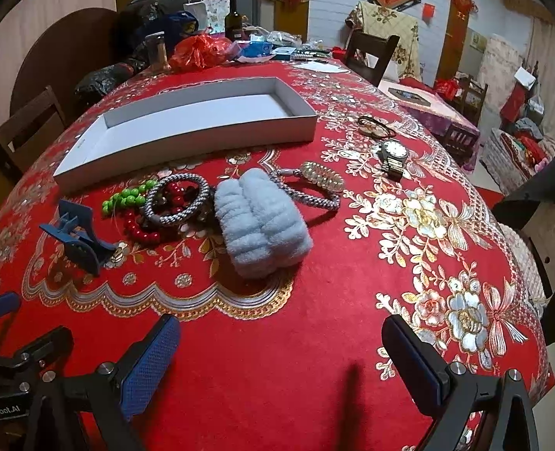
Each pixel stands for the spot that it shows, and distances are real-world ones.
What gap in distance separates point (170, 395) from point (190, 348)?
0.032 metres

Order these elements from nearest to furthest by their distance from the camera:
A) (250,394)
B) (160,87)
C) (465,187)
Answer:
1. (250,394)
2. (465,187)
3. (160,87)

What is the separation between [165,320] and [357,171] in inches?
8.64

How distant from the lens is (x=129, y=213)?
18.2 cm

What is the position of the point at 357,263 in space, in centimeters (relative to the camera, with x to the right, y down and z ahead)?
(5.7, 2.6, 16.2)

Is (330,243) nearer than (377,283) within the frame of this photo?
No

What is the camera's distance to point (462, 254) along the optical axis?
16.8cm

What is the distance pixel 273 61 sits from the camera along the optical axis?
703 millimetres

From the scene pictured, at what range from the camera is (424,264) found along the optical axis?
16.2 centimetres

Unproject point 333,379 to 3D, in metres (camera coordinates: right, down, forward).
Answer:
(0.031, 0.085, 0.110)

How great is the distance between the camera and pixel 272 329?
131mm

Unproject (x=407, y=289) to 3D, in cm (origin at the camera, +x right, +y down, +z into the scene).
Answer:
(9.3, 4.4, 14.8)

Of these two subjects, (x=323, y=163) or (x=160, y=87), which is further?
(x=160, y=87)

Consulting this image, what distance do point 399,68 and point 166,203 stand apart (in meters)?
3.223

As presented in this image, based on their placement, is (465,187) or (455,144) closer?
(465,187)

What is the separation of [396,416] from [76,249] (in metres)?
0.261

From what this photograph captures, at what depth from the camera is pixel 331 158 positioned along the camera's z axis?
0.251 m

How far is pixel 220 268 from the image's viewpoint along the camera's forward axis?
15.8cm

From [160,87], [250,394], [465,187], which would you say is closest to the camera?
[250,394]

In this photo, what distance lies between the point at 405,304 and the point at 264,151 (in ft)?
0.673

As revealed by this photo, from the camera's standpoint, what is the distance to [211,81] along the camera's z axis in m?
0.502

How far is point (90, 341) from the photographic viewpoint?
0.114m

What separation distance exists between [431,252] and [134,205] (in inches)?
10.34
